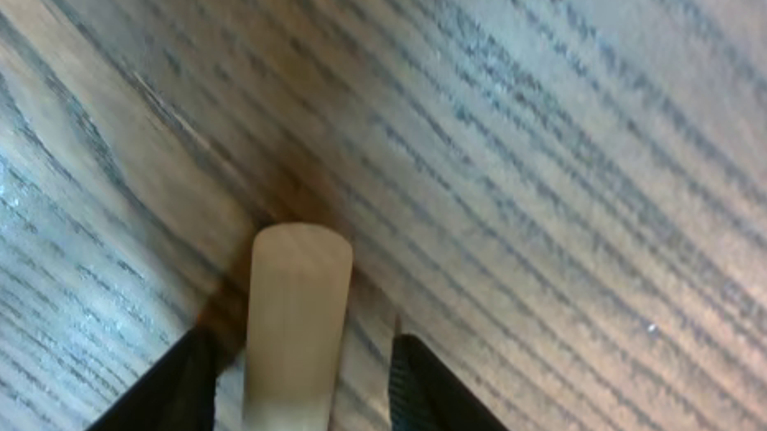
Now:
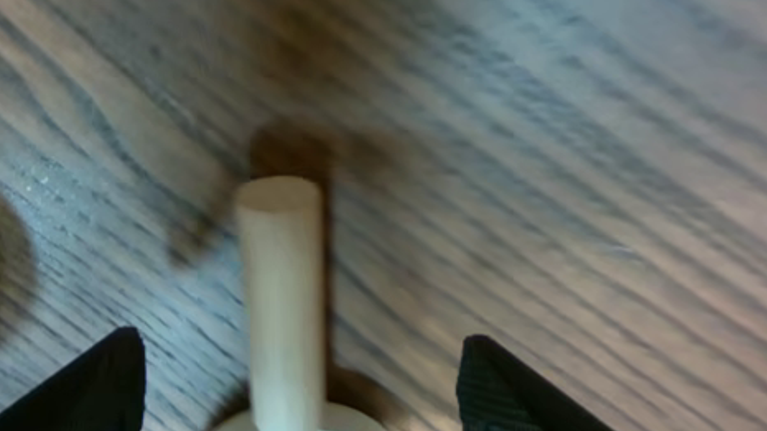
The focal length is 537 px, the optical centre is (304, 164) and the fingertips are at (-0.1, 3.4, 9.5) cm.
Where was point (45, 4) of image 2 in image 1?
out of view
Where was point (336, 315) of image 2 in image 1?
[341, 380]
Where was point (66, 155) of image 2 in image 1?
[46, 175]
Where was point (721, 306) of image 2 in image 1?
[734, 391]
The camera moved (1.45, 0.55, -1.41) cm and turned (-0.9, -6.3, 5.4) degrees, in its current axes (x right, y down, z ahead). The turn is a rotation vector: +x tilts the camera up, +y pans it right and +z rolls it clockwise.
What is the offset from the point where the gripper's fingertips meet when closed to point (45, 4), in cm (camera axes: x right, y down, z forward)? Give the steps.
Match in image 1: out of view, so can't triangulate
Depth by eye ≈ 9.2 cm
Right of the camera = (x - centre x) * depth / focal length = (45 - 304) * 9.2 / 537 = -4.4 cm
Down from the camera = (y - centre y) * depth / focal length = (4 - 164) * 9.2 / 537 = -2.7 cm
Offset = (right, down, depth) - fingertips = (-4.4, -2.7, 9.2) - (-0.1, 3.4, 9.5) = (-4.3, -6.1, -0.3) cm
Between the fingers? no
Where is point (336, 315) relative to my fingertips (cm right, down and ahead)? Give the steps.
Match in image 1: (341, 380)
Lens distortion: small
Corrected for the turn = (341, 380) rotated by (0.9, 6.3, -5.4) degrees = (421, 366)
Parallax in x = 421 - 336 = 85 px
Pixels from centre = 421 - 304 = 117 px
Depth = (focal length * move right - pixels from centre * move ahead) / parallax = (537 * 1.45 - 117 * (-1.41)) / 85 = (778.65 - (-164.97)) / 85 = 943.62 / 85 = 11.1 cm
Right of the camera = (x - centre x) * depth / focal length = (336 - 304) * 11.1 / 537 = 0.7 cm
Down from the camera = (y - centre y) * depth / focal length = (315 - 164) * 11.1 / 537 = 3.1 cm
Offset = (right, down, depth) - fingertips = (0.7, 3.1, 11.1) - (-0.1, 3.4, 9.5) = (0.8, -0.3, 1.6) cm
Between the fingers? no
